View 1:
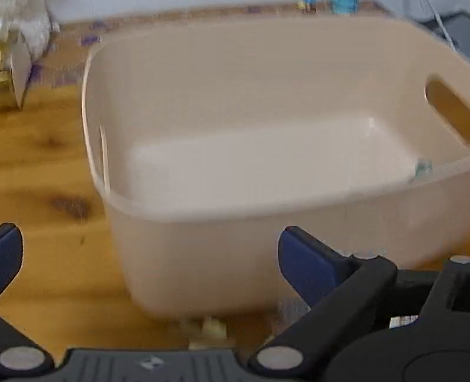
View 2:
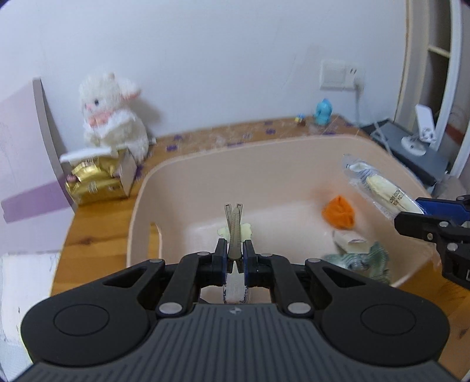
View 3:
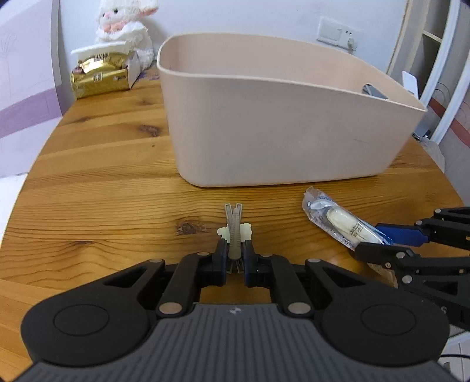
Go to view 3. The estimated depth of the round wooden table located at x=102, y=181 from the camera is 21.2 centimeters.
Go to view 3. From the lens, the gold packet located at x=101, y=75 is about 32.5 centimeters away.
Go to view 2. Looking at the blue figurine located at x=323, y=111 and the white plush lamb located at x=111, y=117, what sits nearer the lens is the white plush lamb.
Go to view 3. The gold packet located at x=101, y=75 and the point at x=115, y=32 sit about 13.3 centimeters from each other.
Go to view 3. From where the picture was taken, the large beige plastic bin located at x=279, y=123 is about 15.0 centimeters away.
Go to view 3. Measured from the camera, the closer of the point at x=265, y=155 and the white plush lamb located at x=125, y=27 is the point at x=265, y=155.
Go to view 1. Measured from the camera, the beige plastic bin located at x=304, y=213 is 20.4 centimeters away.
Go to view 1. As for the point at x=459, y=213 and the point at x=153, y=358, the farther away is the point at x=459, y=213.
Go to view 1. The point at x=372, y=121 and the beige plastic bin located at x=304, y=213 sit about 27.3 centimeters from each other.
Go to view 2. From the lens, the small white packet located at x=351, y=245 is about 24.9 centimeters away.
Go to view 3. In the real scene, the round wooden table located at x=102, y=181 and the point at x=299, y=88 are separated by 21.4 centimeters, point to point.
